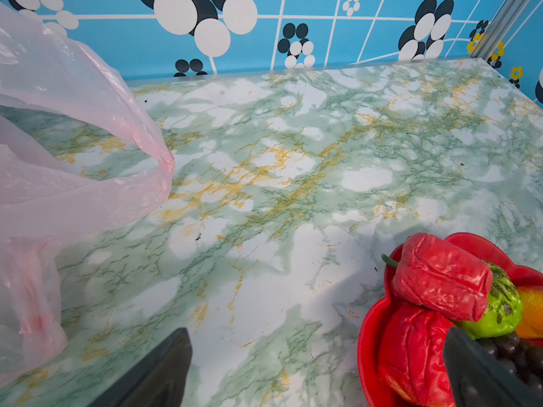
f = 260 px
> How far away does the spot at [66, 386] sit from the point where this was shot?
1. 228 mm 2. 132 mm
1.
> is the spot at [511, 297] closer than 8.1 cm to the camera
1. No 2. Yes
1.
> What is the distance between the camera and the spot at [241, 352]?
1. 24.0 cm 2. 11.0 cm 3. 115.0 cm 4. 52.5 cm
1.
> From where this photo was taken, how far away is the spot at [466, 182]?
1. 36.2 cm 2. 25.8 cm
1.
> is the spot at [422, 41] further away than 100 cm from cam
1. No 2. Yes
1.
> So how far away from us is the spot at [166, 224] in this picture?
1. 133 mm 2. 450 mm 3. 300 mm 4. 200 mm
3.
